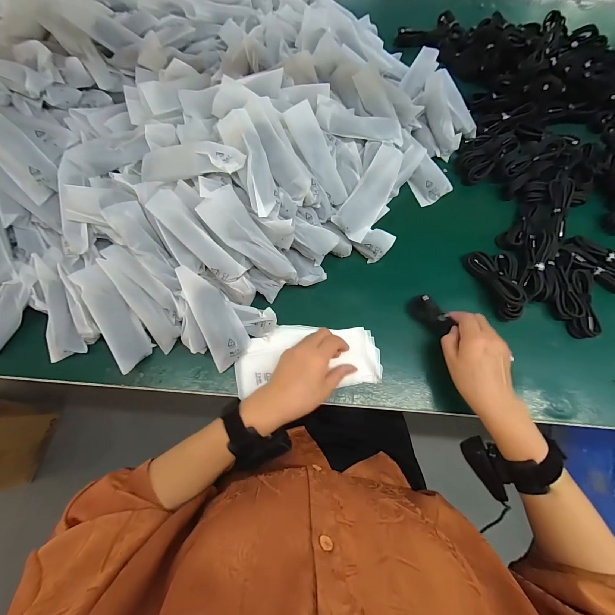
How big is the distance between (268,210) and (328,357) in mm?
210

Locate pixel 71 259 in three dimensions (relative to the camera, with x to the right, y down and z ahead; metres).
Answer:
(-0.338, -0.070, 0.419)

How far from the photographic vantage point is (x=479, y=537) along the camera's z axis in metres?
0.29

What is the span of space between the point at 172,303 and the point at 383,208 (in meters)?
0.37

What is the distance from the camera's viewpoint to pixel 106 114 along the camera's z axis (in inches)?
17.19

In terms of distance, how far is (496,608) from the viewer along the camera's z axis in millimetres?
234

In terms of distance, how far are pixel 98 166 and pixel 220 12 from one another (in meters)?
0.37

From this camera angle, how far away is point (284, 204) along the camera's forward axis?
1.346ft

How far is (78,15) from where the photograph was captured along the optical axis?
460 millimetres

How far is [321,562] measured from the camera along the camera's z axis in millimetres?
209

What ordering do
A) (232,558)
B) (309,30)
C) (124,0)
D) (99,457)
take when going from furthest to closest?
1. (99,457)
2. (124,0)
3. (309,30)
4. (232,558)

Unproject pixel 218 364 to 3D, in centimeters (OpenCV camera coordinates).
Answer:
(-12.6, 8.1, 41.3)

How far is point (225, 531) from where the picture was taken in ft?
0.80

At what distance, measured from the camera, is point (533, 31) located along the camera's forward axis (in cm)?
57.6

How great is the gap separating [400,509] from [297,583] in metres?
0.12

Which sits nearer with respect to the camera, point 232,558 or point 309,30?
point 232,558

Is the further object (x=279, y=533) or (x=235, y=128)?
(x=235, y=128)

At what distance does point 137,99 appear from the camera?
42.6 centimetres

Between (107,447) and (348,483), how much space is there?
0.88 m

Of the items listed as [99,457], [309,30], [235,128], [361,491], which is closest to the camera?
[361,491]

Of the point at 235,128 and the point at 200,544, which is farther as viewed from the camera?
the point at 235,128

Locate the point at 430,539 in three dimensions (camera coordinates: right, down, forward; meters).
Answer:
(0.105, 0.198, 0.247)

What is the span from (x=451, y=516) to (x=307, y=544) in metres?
0.18
